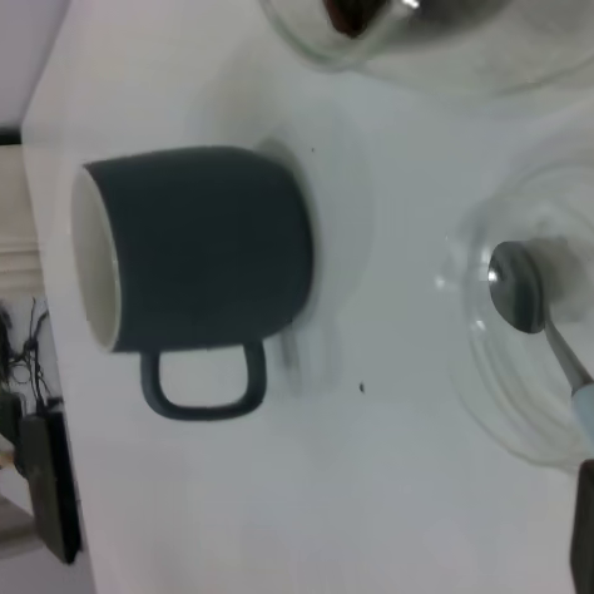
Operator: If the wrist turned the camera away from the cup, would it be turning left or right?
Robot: right
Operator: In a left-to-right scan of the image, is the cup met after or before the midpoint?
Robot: before
